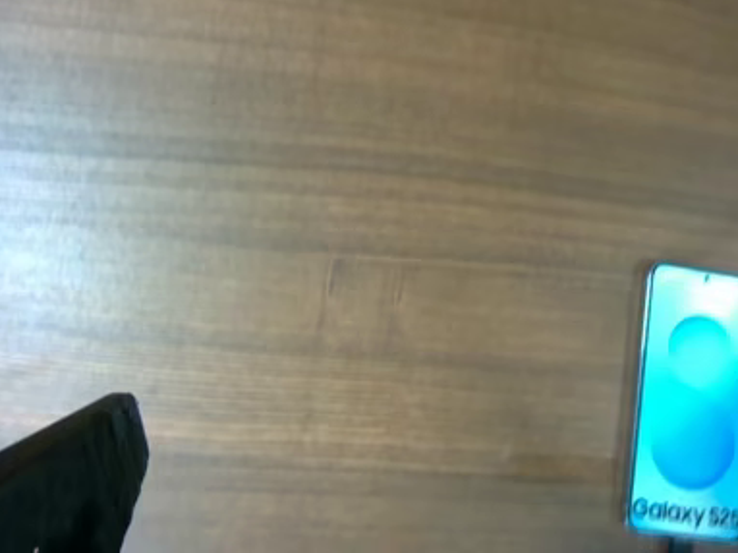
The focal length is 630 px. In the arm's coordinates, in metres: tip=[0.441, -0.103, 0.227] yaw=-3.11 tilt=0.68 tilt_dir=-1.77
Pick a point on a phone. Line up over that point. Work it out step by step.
Phone: at (698, 403)
Spot straight below the gripper: (364, 359)
Gap right in the image: about 0.185 m
Gap up in the image: about -0.023 m
Image right, in the arm's axes = (cos(yaw), sin(yaw)) = (cos(-3.11), sin(-3.11)) = (-1.000, -0.032)
Image up, in the arm's axes = (-sin(yaw), cos(yaw)) = (0.032, -1.000)
Move = gap right * image right + gap up * image up = 0.185 * (-1.000, -0.032) + (-0.023) * (0.032, -1.000) = (-0.186, 0.017) m
Target = tip + move = (0.441, -0.103) + (-0.186, 0.017) = (0.255, -0.086) m
Length of the move = sqrt((-0.186)^2 + 0.017^2) = 0.187 m
Lined up before moving (within 0.02 m)? 0.187 >= 0.02, so no
